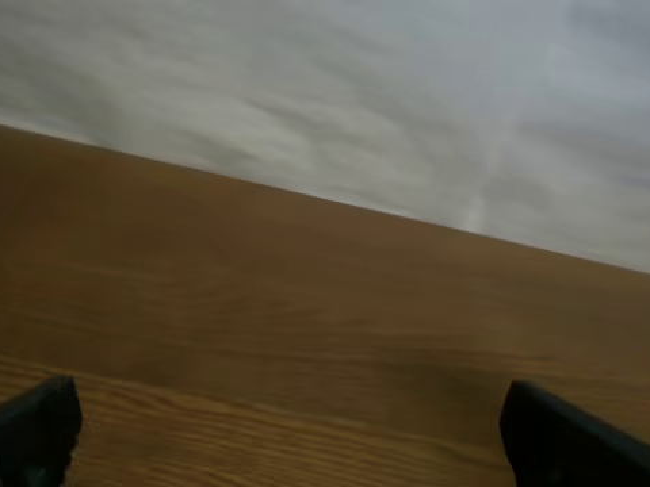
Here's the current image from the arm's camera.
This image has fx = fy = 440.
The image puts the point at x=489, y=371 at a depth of 40.5 cm.
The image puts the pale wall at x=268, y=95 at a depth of 58.0 cm.
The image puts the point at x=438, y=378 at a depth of 38.0 cm.
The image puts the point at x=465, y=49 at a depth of 56.2 cm.
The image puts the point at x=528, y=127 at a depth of 61.0 cm.
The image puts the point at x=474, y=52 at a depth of 56.4 cm.
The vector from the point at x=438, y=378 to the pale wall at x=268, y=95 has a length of 40.8 cm.
